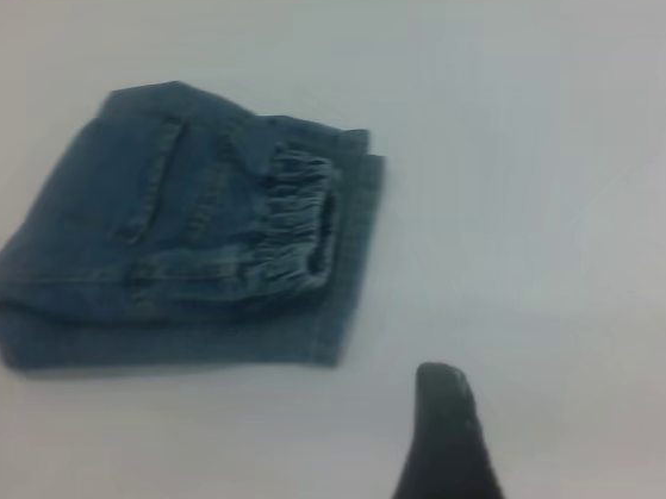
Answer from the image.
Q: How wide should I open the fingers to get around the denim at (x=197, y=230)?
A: approx. 26.4 cm
